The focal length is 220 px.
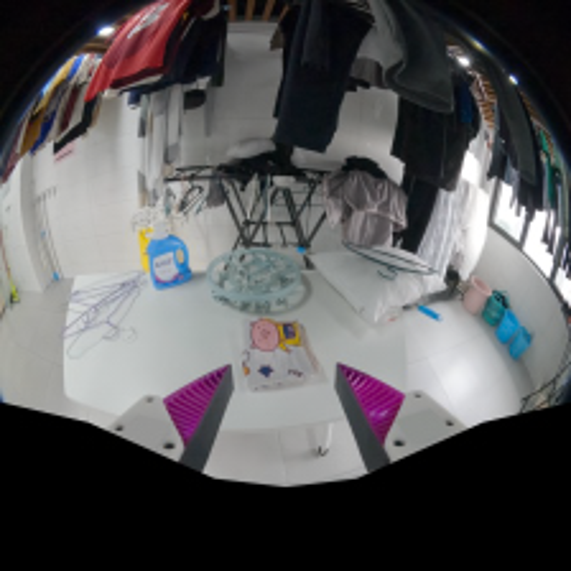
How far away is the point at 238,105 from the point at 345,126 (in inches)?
34.28

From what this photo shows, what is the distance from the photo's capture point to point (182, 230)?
176.3 cm

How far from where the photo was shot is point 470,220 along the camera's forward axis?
1.611m

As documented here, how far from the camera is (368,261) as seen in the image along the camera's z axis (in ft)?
2.388

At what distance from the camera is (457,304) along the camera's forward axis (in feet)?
7.300

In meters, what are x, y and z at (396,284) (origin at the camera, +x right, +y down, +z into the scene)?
(0.348, -0.001, 0.643)

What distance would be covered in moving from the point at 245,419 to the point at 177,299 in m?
0.462

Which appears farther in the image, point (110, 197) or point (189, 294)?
point (110, 197)

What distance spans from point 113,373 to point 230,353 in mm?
334

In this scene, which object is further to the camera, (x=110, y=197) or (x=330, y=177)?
(x=110, y=197)

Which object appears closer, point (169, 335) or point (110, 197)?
point (169, 335)

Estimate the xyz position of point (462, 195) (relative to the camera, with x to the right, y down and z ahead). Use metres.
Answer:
(1.631, -0.826, 1.421)

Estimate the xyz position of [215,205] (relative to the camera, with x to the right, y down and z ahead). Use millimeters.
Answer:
(-479, -541, 1403)

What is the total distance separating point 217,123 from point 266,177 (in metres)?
0.726

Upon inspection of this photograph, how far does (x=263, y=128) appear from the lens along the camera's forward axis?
1370 mm

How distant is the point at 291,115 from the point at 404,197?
1.235m

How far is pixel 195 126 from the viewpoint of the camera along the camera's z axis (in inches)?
48.48

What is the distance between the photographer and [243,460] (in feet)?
2.803

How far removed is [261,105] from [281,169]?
662mm

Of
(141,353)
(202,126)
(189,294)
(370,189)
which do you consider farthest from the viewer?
(202,126)

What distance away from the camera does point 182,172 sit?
1374 mm

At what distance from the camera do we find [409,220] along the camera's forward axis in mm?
1389

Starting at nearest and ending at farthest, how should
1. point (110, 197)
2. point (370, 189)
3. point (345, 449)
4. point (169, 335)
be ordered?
1. point (169, 335)
2. point (345, 449)
3. point (370, 189)
4. point (110, 197)
